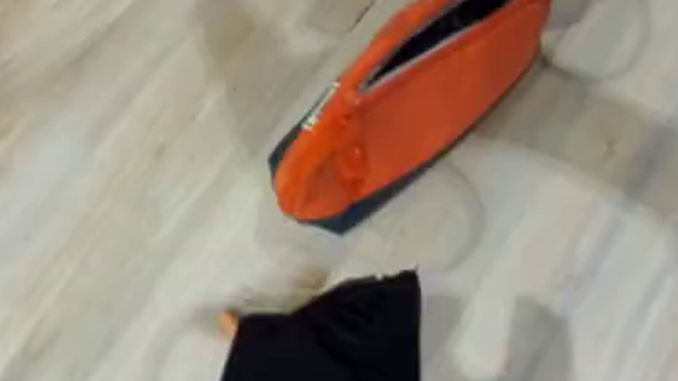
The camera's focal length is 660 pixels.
Prompt: please estimate depth for the surface at <312, 159>
No need to be exact.
Response: The surface at <312, 159> has a depth from the camera of 40 centimetres.

Prompt: please estimate depth for the surface at <456, 267>
No need to be exact.
Response: The surface at <456, 267> has a depth from the camera of 46 centimetres.

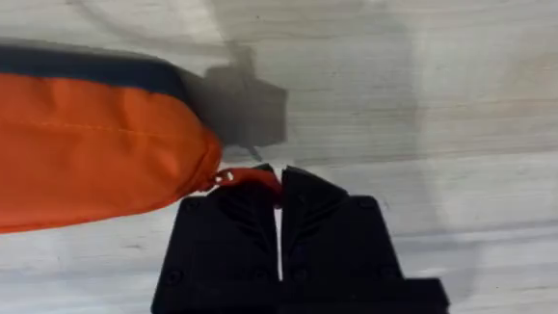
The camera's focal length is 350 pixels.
Prompt: please estimate depth for the bag located at <70, 149>
No need to be exact.
Response: The bag located at <70, 149> has a depth from the camera of 15 centimetres.

Prompt: please estimate depth for the surface at <475, 118>
No need to be exact.
Response: The surface at <475, 118> has a depth from the camera of 23 centimetres.

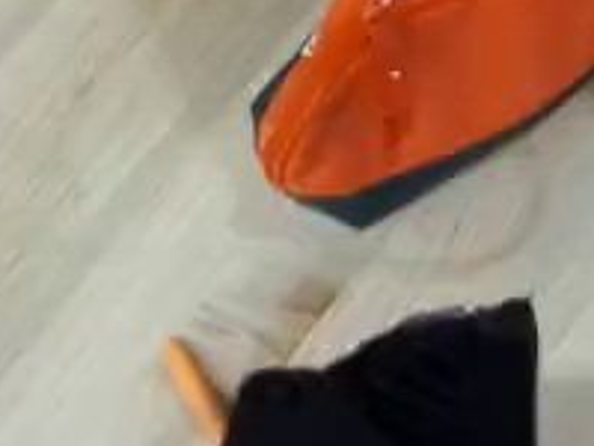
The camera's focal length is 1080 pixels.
Prompt: please estimate depth for the orange pen located at <194, 388>
No need to be exact.
Response: The orange pen located at <194, 388> has a depth from the camera of 47 centimetres.

Prompt: please estimate depth for the surface at <4, 382>
No need to be exact.
Response: The surface at <4, 382> has a depth from the camera of 49 centimetres.

